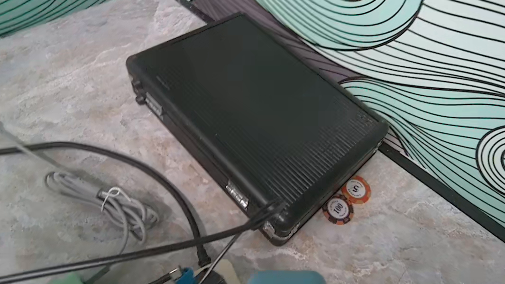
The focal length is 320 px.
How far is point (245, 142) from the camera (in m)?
0.37
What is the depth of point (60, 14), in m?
0.59
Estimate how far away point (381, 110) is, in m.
0.50
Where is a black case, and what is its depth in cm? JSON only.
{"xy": [278, 132], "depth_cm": 38.4}
